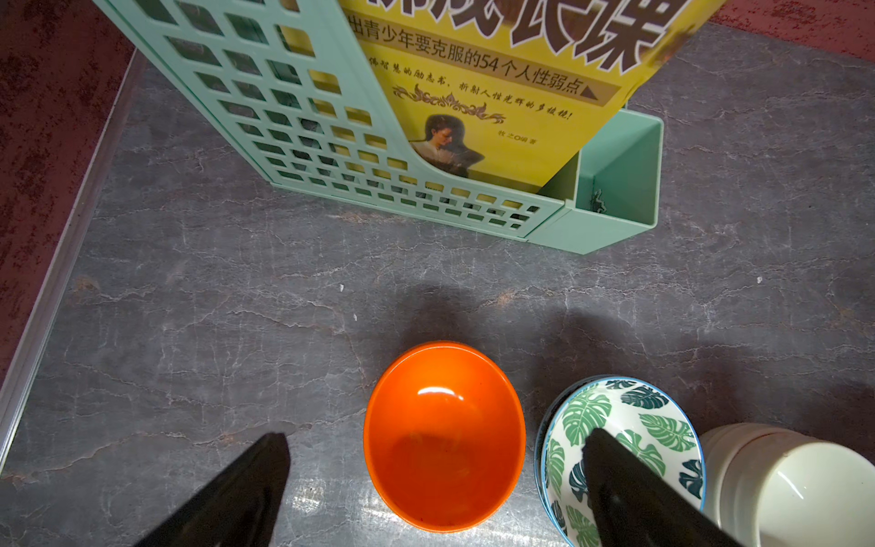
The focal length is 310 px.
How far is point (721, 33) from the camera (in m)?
0.359
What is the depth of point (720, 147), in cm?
33.9
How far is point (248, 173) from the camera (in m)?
0.297
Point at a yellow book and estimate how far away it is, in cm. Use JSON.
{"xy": [506, 78], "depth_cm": 14.8}
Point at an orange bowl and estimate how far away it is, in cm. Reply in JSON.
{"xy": [445, 424], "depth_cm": 25.2}
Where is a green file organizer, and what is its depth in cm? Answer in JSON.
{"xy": [317, 133], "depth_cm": 19.9}
